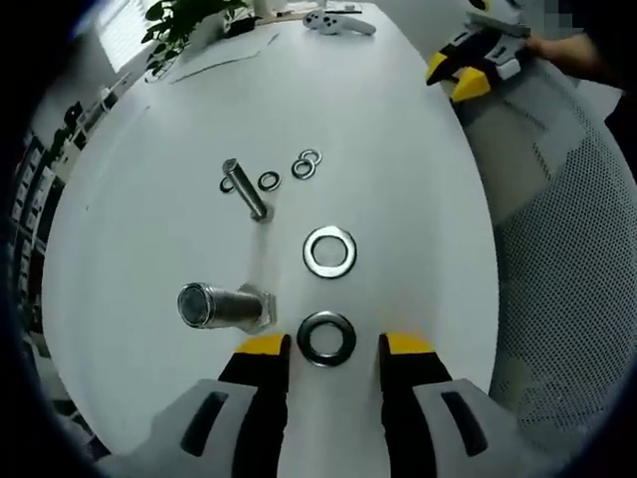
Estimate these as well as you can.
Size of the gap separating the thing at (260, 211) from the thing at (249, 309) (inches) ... 2
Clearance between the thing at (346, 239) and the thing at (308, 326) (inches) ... 1
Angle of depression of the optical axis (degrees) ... 70
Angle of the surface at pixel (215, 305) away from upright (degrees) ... 1
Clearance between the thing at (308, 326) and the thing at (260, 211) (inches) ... 3
